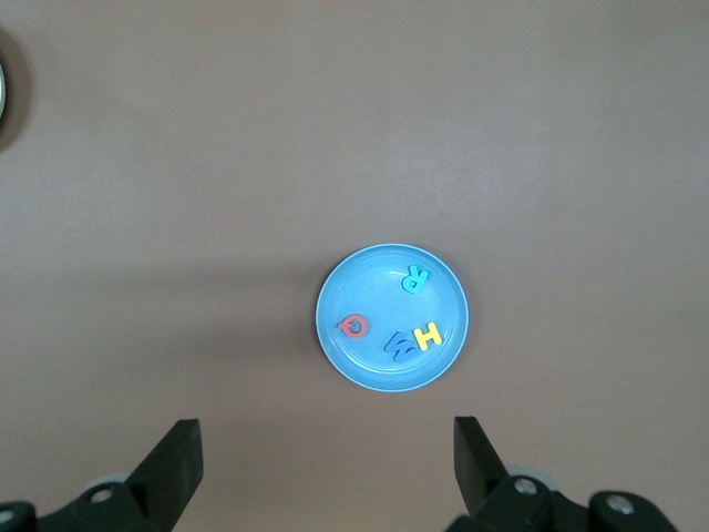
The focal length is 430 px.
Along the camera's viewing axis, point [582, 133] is 54.4 cm out.
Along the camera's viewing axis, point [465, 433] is 13.3 cm out.
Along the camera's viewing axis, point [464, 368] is 58.5 cm out.
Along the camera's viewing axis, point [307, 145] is 55.8 cm out.
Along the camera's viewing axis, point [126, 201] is 57.4 cm out.
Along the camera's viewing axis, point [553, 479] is 59.9 cm out.
